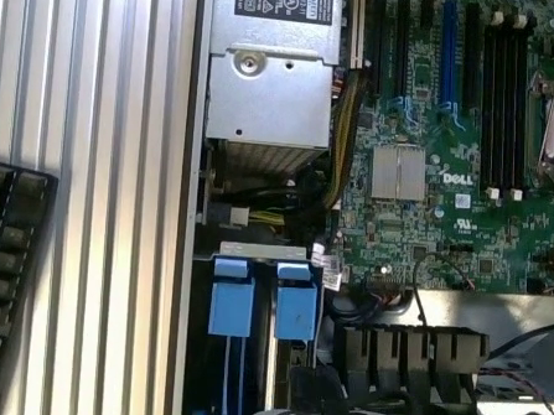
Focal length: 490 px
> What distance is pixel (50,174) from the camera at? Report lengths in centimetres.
Somewhere near 39.1 cm.
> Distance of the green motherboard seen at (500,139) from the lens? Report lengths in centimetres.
40.5 cm, roughly.
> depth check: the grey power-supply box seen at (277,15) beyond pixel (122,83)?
No
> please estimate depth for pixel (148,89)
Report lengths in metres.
Its depth is about 0.403 m.
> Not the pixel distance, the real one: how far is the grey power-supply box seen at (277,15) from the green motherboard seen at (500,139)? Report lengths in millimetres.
I'd say 250 mm.
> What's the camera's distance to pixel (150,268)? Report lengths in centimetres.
Maybe 39.8 cm.
